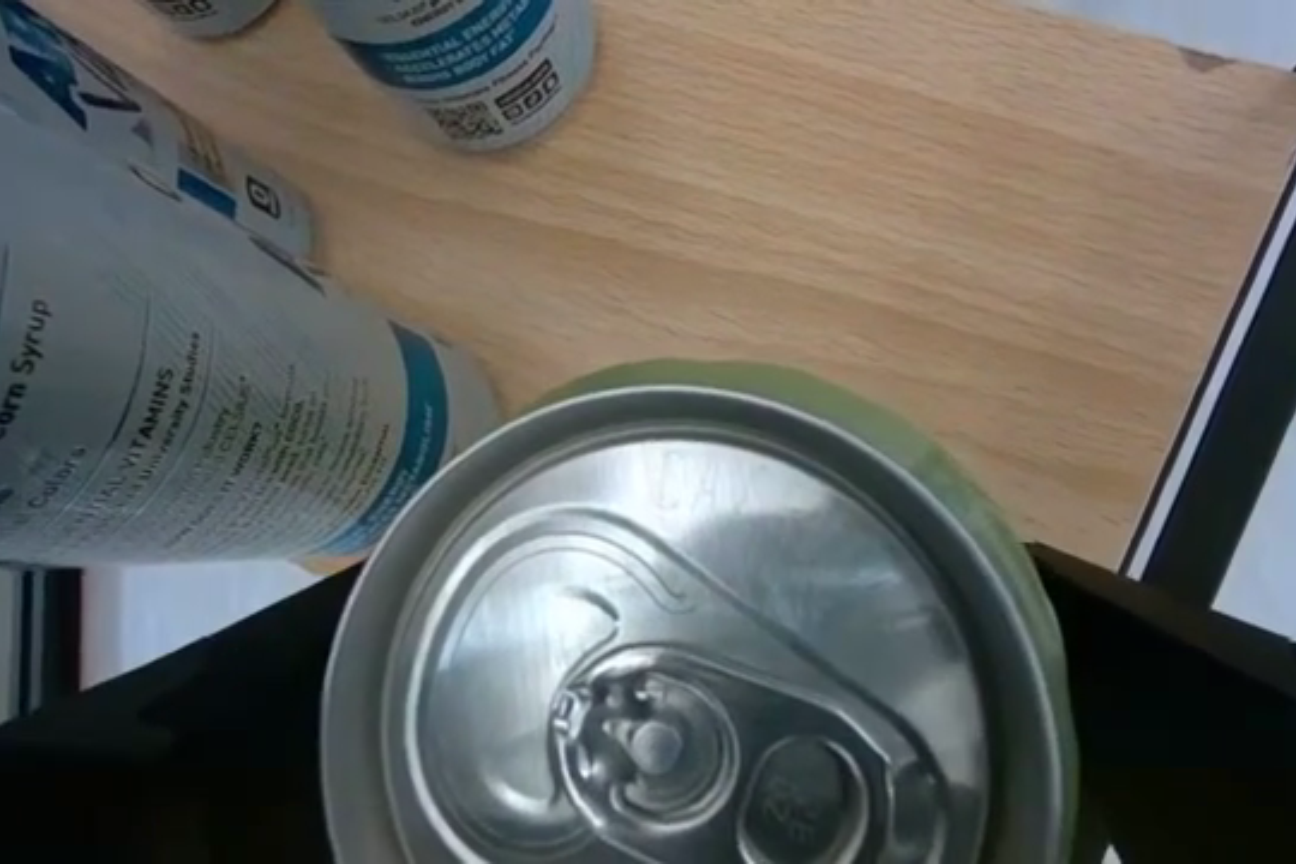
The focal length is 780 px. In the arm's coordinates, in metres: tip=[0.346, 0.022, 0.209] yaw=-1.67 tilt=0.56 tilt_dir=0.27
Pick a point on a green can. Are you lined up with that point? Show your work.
Green can: pixel (692, 649)
Going straight down, the gripper lands at: (709, 575)
Gap right in the image ≈ 0.005 m (measured parallel to the ground, though from here the point appears left of the landing spot)
Gap up in the image ≈ -0.007 m
Image right, in the arm's axes = (cos(yaw), sin(yaw)) = (cos(-1.67), sin(-1.67)) = (-0.099, -0.995)
Image up, in the arm's axes = (-sin(yaw), cos(yaw)) = (0.995, -0.099)
Move = gap right · image right + gap up · image up = 0.005 · (-0.099, -0.995) + (-0.007) · (0.995, -0.099) = (-0.007, -0.004) m
Goal = tip + move = (0.346, 0.022) + (-0.007, -0.004) = (0.339, 0.018) m
Length of the move = √((-0.007)² + (-0.004)²) = 0.008 m
Lined up (within 0.02 m)? 0.008 < 0.02, so yes
